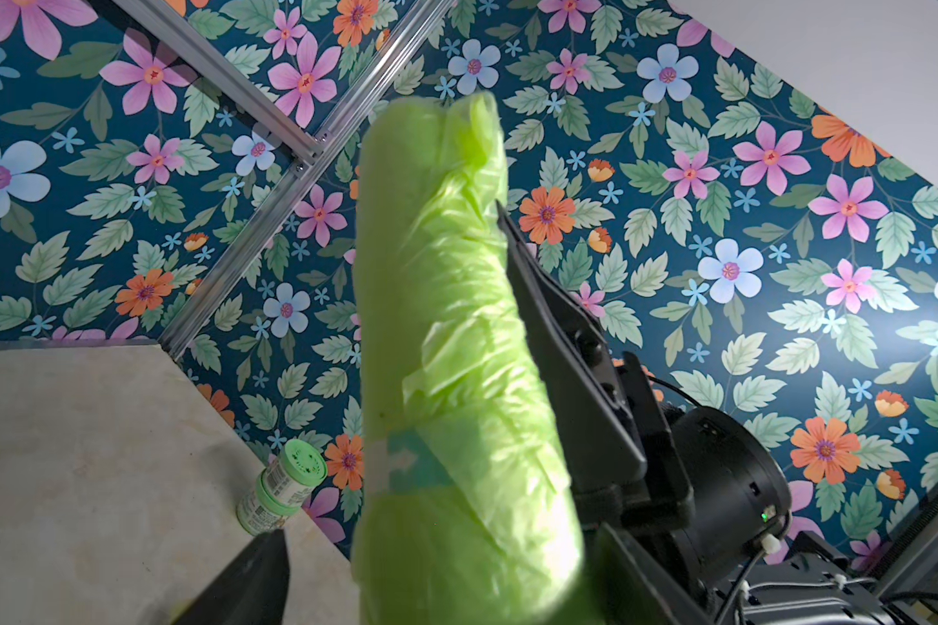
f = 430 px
The gripper's vertical error to the roll seen at (454, 353), expressed in its own frame, is 0.038 m up.
Taken left-right from the claw, the roll seen at (454, 353) is located 0.001 m right.
